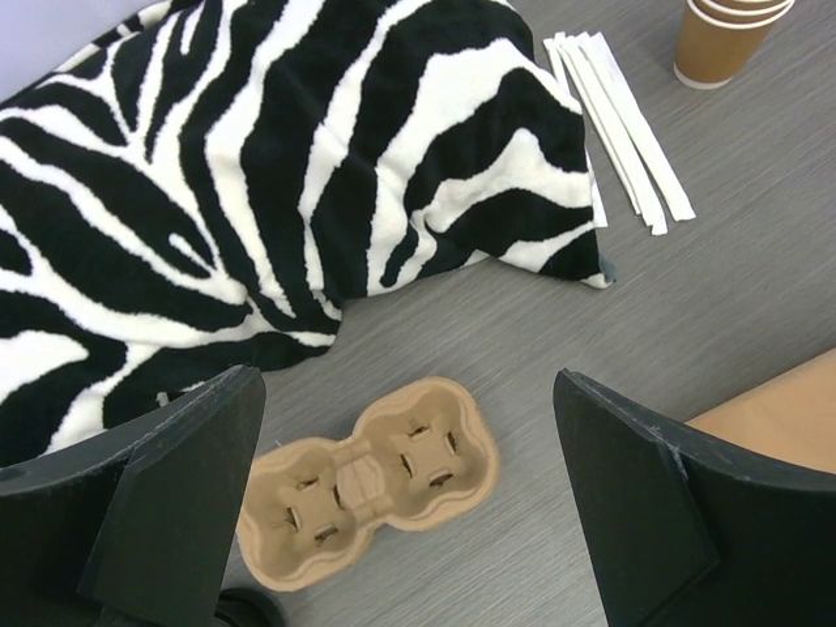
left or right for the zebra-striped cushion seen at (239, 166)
left

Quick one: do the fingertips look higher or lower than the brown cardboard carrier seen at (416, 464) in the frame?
higher

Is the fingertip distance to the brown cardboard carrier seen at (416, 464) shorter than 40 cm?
yes

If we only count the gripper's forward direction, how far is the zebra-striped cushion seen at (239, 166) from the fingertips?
24.7 cm

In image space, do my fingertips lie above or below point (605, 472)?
above

